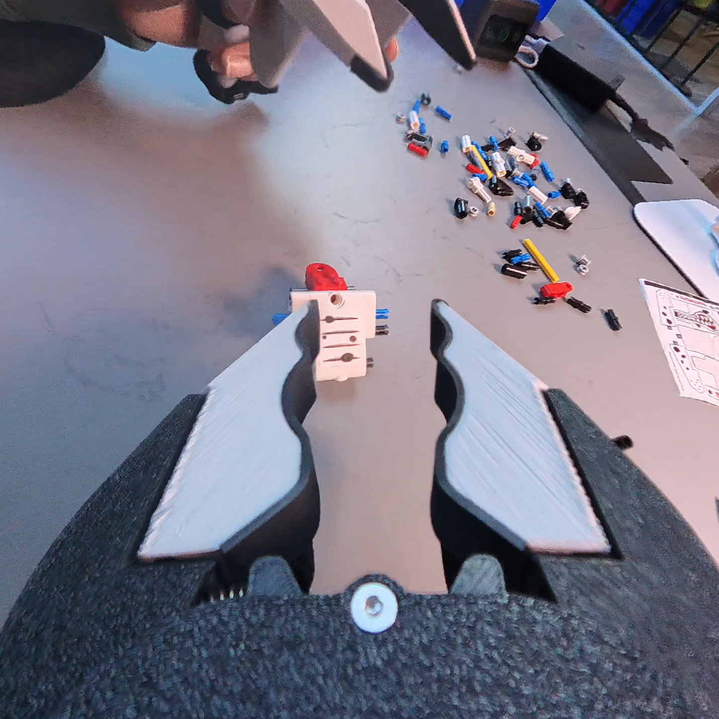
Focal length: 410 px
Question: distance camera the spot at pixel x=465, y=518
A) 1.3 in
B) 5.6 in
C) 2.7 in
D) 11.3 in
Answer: C

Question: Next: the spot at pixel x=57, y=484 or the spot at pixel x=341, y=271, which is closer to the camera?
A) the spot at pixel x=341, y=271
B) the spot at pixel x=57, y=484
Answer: B

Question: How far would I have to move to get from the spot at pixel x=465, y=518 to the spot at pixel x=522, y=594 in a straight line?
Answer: 0.6 in

